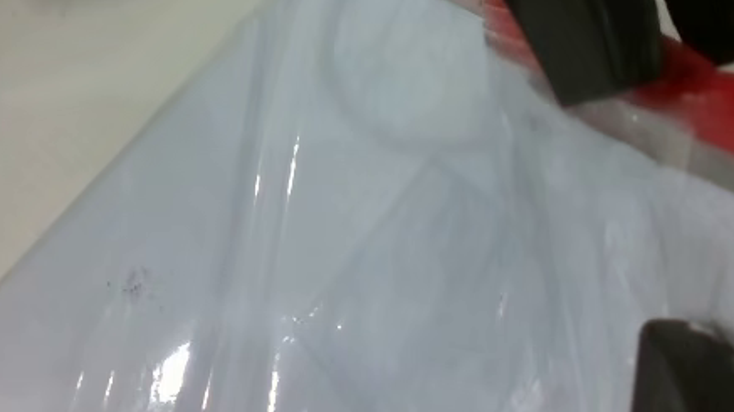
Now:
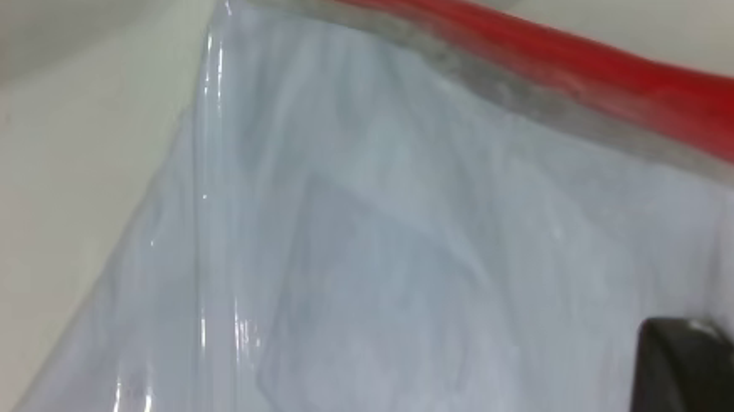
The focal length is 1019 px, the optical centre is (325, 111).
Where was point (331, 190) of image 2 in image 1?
[451, 184]
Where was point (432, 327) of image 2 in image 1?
[567, 379]
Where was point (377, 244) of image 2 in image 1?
[503, 262]
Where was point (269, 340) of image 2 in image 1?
[357, 347]
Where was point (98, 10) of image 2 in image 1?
out of view
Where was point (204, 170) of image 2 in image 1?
[295, 127]
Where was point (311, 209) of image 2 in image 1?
[424, 201]
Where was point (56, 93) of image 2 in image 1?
out of view
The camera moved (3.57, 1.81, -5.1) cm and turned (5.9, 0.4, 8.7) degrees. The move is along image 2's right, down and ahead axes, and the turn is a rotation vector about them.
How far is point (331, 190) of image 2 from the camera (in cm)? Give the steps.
Match in image 1: (451, 184)
Lens distortion: small
With the camera's turn undone = (451, 184) rotated by (-5.9, -0.4, -8.7) degrees = (463, 270)
Disparity in x = 463 - 331 = 132 px
Pixels from centre = 463 - 325 = 138 px
Depth = (focal length * move right - pixels from centre * move ahead) / disparity = (1019 * 3.57 - 138 * (-5.1)) / 132 = (3637.83 - (-703.8)) / 132 = 4341.63 / 132 = 32.9 cm
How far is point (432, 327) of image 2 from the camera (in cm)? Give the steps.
Match in image 1: (567, 379)
Lens distortion: small
With the camera's turn undone = (567, 379) rotated by (-5.9, -0.4, -8.7) degrees = (614, 453)
Disparity in x = 614 - 432 = 182 px
Pixels from centre = 614 - 325 = 289 px
Depth = (focal length * move right - pixels from centre * move ahead) / disparity = (1019 * 3.57 - 289 * (-5.1)) / 182 = (3637.83 - (-1473.9)) / 182 = 5111.73 / 182 = 28.1 cm
